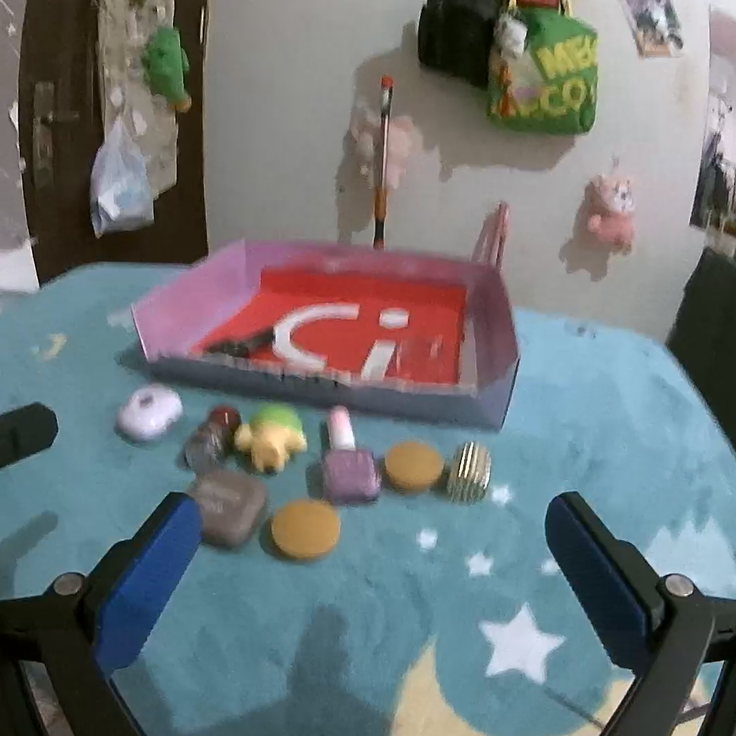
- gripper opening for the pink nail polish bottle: 3.0 cm
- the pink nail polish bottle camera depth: 25.1 cm
